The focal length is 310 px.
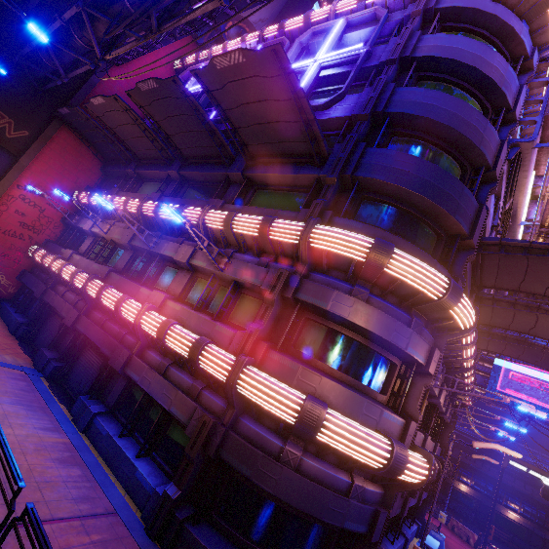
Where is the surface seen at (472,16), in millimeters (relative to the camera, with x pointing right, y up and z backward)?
(7991, 10455, -12543)

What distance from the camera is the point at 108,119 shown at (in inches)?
674

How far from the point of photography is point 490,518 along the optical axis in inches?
879

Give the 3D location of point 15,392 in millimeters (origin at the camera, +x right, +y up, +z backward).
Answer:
(-9350, -4242, -11142)

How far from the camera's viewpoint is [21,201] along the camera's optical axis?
19764 millimetres

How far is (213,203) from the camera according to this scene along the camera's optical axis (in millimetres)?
13608

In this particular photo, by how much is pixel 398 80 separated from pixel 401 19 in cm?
385

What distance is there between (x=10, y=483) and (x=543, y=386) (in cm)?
3177

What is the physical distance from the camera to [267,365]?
8.82 meters

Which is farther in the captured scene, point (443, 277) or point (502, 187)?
point (502, 187)

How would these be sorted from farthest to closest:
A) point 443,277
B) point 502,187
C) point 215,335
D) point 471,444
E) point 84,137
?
point 84,137, point 502,187, point 471,444, point 215,335, point 443,277

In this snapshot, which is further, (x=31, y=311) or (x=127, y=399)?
(x=31, y=311)

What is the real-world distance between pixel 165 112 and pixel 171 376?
1148cm

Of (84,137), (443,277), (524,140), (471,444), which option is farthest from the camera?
(84,137)

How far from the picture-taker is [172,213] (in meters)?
9.24

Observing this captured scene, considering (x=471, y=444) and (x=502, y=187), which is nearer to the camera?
(x=471, y=444)

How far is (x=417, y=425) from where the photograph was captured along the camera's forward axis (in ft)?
31.0

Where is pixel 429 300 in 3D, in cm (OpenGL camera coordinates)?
(449, -76, -918)

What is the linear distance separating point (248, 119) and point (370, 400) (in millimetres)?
10550

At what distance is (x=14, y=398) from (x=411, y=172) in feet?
50.8

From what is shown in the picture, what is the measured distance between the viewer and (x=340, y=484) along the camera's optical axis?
8.11 meters

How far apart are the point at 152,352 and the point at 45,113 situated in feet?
67.6

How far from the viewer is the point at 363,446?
24.7 ft
